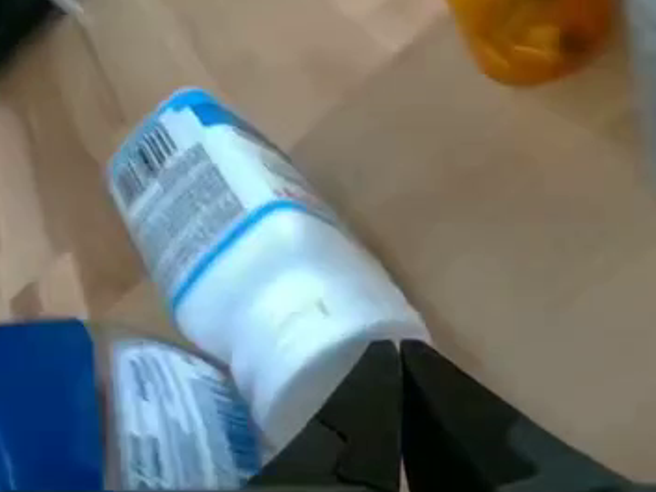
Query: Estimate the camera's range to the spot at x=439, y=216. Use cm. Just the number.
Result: 15.9
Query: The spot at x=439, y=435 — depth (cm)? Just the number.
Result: 7.3
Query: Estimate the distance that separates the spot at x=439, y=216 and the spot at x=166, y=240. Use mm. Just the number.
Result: 70
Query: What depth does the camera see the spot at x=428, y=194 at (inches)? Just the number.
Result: 6.5
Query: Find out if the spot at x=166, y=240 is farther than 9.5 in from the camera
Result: No.
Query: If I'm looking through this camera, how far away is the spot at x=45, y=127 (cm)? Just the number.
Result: 37.4
